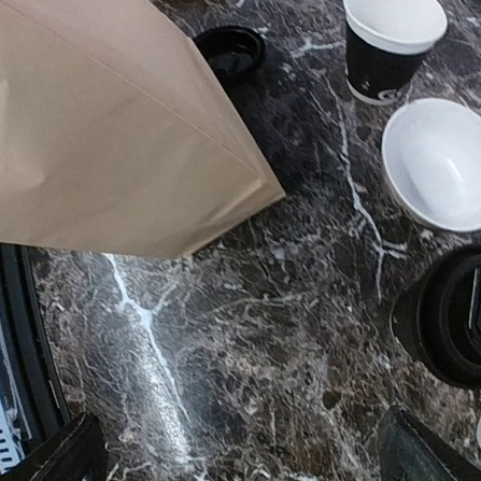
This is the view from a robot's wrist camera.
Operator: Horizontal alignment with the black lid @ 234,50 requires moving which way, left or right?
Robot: left
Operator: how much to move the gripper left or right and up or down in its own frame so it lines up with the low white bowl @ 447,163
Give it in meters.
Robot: 0.187 m to the right, then 0.031 m up
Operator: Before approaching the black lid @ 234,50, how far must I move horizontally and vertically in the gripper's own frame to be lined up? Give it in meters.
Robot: 0.010 m to the left, then 0.128 m up
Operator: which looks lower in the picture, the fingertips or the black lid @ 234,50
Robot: the fingertips
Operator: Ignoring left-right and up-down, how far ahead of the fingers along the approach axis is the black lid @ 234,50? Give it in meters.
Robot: about 0.365 m
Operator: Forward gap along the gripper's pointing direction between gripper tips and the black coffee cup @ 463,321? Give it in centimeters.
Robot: about 8.2 cm
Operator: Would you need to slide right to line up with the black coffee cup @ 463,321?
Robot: yes
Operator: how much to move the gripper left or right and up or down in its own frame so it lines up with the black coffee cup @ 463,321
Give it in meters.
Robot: 0.123 m to the right, then 0.026 m down
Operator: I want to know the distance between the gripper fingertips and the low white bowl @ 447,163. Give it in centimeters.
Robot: about 30.5 cm
